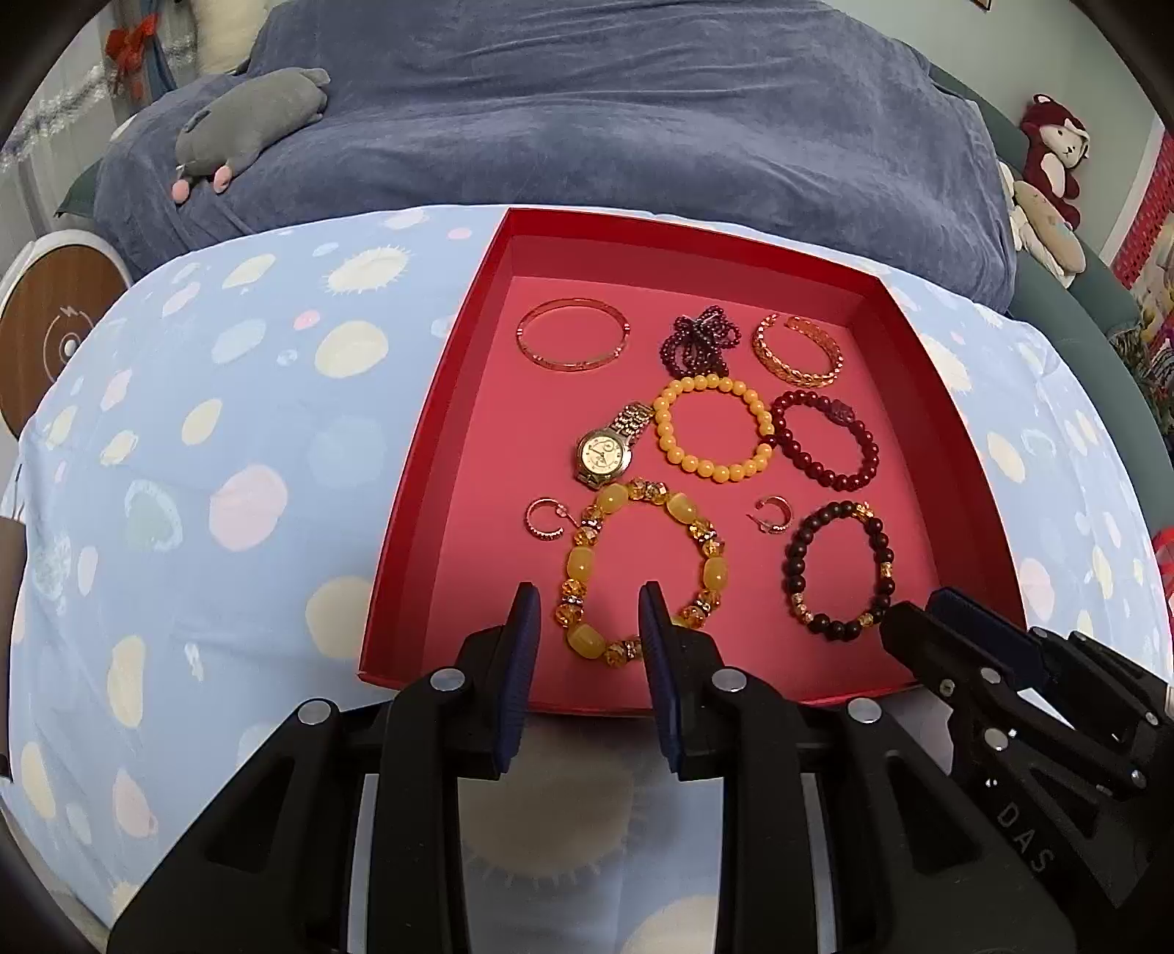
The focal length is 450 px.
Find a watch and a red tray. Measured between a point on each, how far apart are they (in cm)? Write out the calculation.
Watch: at (605, 448), depth ≈ 18.9 cm
Red tray: at (503, 422), depth ≈ 20.1 cm
Offset in the image plane ≈ 4.7 cm
Depth offset = 20.1 − 18.9 = 1.2 cm
Straight-line distance = √(offset in the image plane² + depth offset²) = √(4.7² + 1.2²) = 4.9 cm
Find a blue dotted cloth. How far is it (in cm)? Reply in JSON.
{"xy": [213, 455], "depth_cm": 18.0}
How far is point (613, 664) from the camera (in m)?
0.149
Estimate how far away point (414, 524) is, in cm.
14.0
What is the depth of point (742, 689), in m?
0.074
